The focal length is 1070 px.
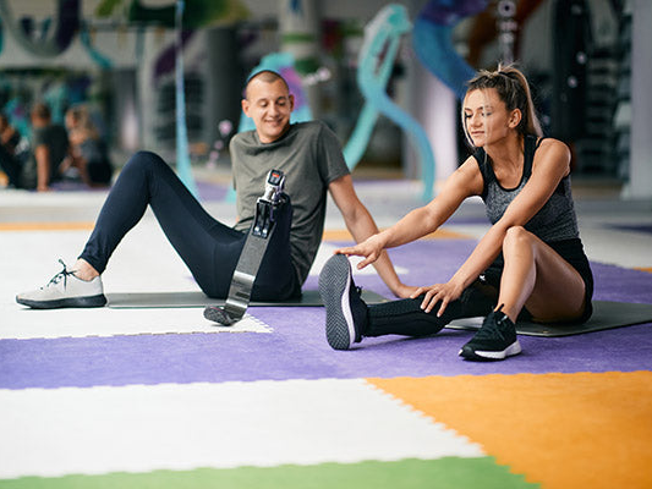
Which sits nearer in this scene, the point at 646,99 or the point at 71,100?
the point at 646,99

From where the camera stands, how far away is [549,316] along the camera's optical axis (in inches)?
165

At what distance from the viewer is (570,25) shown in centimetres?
1233

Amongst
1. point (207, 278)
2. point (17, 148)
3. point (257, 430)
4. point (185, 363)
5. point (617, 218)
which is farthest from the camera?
point (17, 148)

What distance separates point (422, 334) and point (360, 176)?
15.1m

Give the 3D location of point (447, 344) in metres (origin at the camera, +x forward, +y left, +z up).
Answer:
(4.00, -0.45, -0.37)

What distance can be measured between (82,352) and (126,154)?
85.5 ft

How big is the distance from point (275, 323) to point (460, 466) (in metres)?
2.04

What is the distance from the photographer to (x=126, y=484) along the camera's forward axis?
2.36 m

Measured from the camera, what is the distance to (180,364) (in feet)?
11.9

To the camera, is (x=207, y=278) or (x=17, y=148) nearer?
(x=207, y=278)

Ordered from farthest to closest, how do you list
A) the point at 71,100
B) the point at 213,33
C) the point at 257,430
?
the point at 71,100 > the point at 213,33 > the point at 257,430

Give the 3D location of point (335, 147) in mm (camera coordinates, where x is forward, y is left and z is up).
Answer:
(4817, -44, 438)

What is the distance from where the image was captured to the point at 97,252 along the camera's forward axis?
183 inches

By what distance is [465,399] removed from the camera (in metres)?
3.14

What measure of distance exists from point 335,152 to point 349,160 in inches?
300

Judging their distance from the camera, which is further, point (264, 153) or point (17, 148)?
point (17, 148)

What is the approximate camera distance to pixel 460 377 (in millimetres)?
3441

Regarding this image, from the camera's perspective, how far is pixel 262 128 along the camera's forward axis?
15.7 feet

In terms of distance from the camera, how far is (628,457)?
8.44 ft

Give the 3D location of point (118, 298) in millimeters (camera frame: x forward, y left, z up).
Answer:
(5110, 994, -260)

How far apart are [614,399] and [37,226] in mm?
7352

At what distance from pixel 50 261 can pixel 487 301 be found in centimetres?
360
